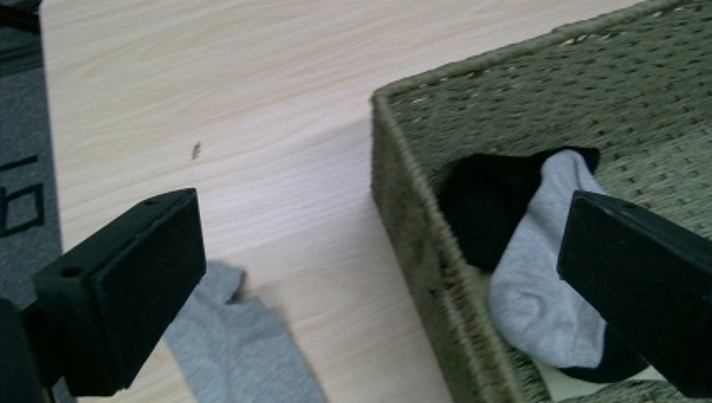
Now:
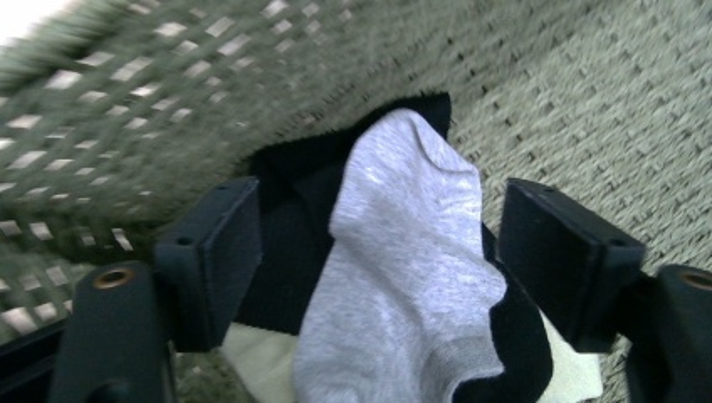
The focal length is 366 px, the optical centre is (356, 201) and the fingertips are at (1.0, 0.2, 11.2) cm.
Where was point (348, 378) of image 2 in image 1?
[534, 293]
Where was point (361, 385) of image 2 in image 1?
[545, 298]
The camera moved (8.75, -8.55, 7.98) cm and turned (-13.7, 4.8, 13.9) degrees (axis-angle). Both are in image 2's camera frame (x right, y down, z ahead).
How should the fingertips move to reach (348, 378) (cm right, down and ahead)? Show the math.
Same point in image 1: (534, 293)
Lens distortion: small
With the camera's turn undone = (534, 293) rotated by (13.7, -4.8, -13.9) degrees = (501, 164)
Disparity in y = 164 − 378 = -214 px
Pixels from centre = 164 − 201 = -37 px
Depth = (focal length × move down − pixels from centre × move ahead) ÷ disparity = (366 × (-8.55) − (-37) × 7.98) ÷ (-214) = (-3129.3 − (-295.26)) ÷ (-214) = -2834.04 ÷ (-214) = 13.2 cm
Right of the camera = (x − centre x) × depth ÷ focal length = (348 − 356) × 13.2 ÷ 366 = -0.3 cm
Down from the camera = (y − centre y) × depth ÷ focal length = (378 − 201) × 13.2 ÷ 366 = 6.4 cm
From the fingertips = (right, down, depth) − fingertips = (-0.3, 6.4, 13.2) − (1.0, 0.2, 11.2) = (-1.3, 6.2, 2.0) cm
Would the fingertips close on that exact spot? no
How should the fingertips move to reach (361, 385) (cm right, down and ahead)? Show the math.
Same point in image 1: (545, 298)
Lens distortion: small
With the camera's turn undone = (545, 298) rotated by (13.7, -4.8, -13.9) degrees = (511, 166)
Disparity in y = 166 − 385 = -219 px
Pixels from centre = 166 − 201 = -35 px
Depth = (focal length × move down − pixels from centre × move ahead) ÷ disparity = (366 × (-8.55) − (-35) × 7.98) ÷ (-219) = (-3129.3 − (-279.3)) ÷ (-219) = -2850 ÷ (-219) = 13.0 cm
Right of the camera = (x − centre x) × depth ÷ focal length = (361 − 356) × 13.0 ÷ 366 = 0.2 cm
Down from the camera = (y − centre y) × depth ÷ focal length = (385 − 201) × 13.0 ÷ 366 = 6.5 cm
From the fingertips = (right, down, depth) − fingertips = (0.2, 6.5, 13.0) − (1.0, 0.2, 11.2) = (-0.8, 6.3, 1.8) cm
Would the fingertips close on that exact spot? no
